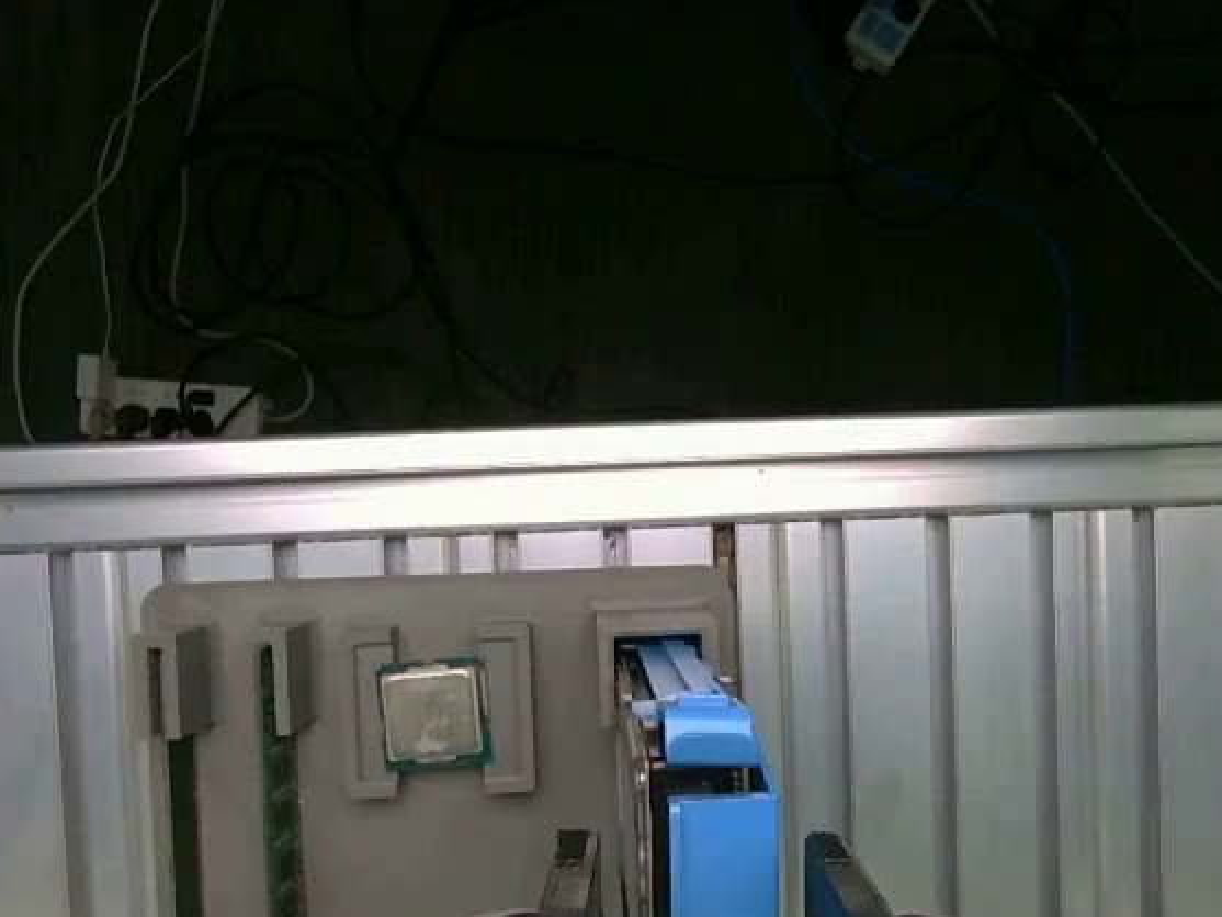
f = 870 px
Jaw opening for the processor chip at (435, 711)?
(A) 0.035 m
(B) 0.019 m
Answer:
A
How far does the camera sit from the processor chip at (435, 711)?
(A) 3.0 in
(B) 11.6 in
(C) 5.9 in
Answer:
B
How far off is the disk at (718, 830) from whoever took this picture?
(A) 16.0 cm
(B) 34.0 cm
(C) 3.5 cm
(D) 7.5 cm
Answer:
A
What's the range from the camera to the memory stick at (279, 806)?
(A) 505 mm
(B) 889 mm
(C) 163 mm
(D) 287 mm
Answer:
D
